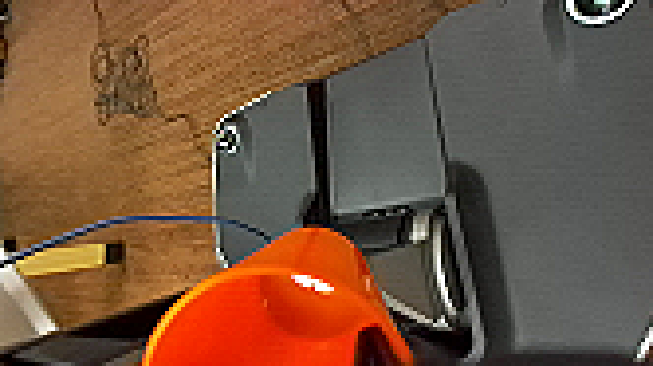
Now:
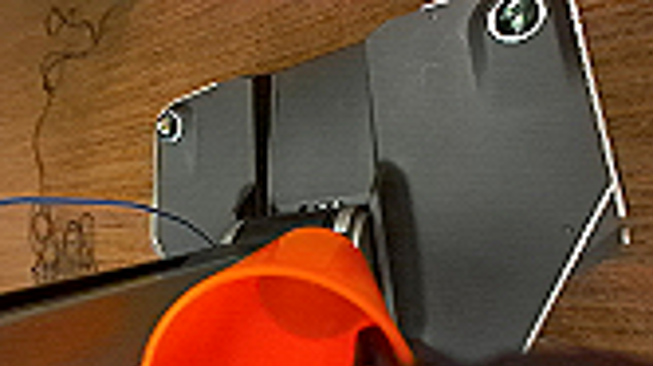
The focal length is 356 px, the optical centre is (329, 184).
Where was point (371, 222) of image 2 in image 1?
[449, 227]
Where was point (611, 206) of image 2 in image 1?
out of view
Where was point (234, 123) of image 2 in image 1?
[291, 132]
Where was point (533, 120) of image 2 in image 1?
[627, 105]
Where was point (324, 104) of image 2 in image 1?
[382, 105]
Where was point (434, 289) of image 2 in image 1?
[523, 294]
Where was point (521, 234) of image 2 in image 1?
[622, 231]
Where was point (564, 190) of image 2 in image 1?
out of view
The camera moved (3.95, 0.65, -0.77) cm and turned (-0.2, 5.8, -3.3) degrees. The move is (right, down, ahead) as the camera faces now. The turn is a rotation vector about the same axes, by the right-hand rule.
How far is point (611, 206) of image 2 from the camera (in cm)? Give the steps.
In image 1: out of view, so can't triangulate
Estimated depth ≈ 33.6 cm
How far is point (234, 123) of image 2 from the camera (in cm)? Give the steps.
In image 1: (291, 132)
Lens distortion: small
Without the rotation = (291, 132) rotated by (0.2, -5.8, 3.3) degrees = (257, 127)
Shift in x = 257 - 234 = 23 px
Pixels from centre = 257 - 329 = -72 px
Depth = (focal length * move right - pixels from centre * move ahead) / shift = (356 * 3.95 - (-72) * (-0.77)) / 23 = (1406.2 - 55.44) / 23 = 1350.76 / 23 = 58.7 cm
